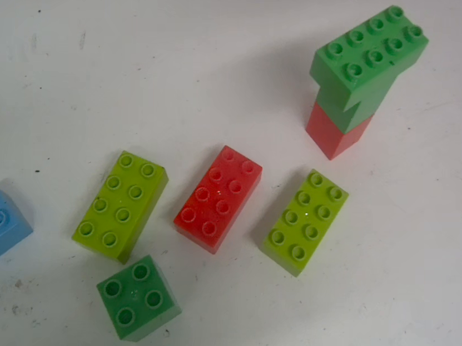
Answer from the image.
To grasp the red oblong brick near x=205, y=217, what opening width is needed?

About 3.2cm

Ignore everything else; how wide is the lime oblong brick near x=109, y=229?

About 3.5cm

distance camera the red oblong brick near x=205, y=217

About 24.7cm

camera to the lime oblong brick near x=109, y=229 distance pls

About 23.7cm

Give the 3D distance separating the red oblong brick near x=205, y=217 and the lime oblong brick near x=109, y=229.

About 6.0cm

How long is the red oblong brick near x=205, y=217, measured along its longest visible side?

About 6.5cm

